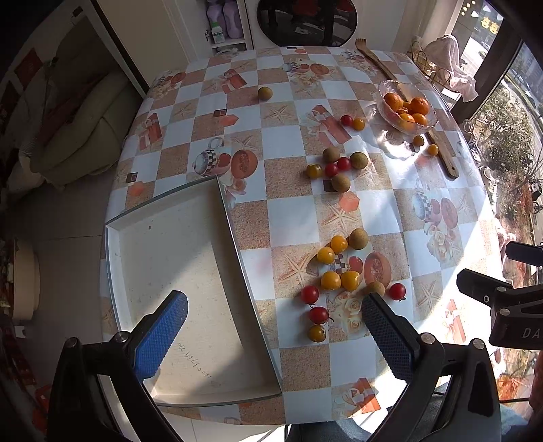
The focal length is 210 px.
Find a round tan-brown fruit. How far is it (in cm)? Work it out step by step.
Location: (359, 238)
Edges: (350, 246), (366, 231)
Size in pixels = √((366 - 350)² + (246 - 231)²) = 22 px
Real size ≈ 2.7 cm
Depth = focal length × real size / size in pixels = 210 × 2.7 / 22 = 25.8 cm
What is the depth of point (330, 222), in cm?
27.0
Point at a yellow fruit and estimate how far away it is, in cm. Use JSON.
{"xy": [331, 281], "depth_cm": 23.3}
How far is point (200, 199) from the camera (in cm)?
29.1
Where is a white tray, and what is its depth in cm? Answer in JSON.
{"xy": [176, 241], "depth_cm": 27.7}
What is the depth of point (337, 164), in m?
0.277
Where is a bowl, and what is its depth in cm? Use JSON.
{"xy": [408, 91], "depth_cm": 28.4}
